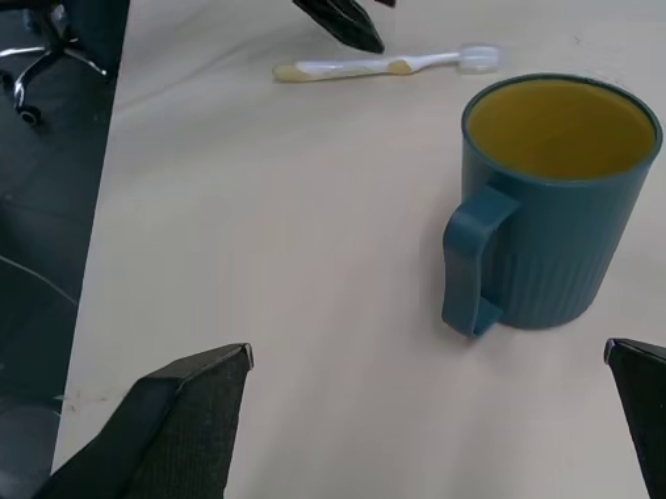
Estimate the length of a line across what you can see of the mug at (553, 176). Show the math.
Real span: about 11.4 cm
Opposite edges: (530, 328), (570, 75)
Span in pixels = sqrt((570 - 530)^2 + (328 - 75)^2) = 256 px
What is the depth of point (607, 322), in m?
0.259
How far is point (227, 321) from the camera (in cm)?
26.3
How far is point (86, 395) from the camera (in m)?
0.242
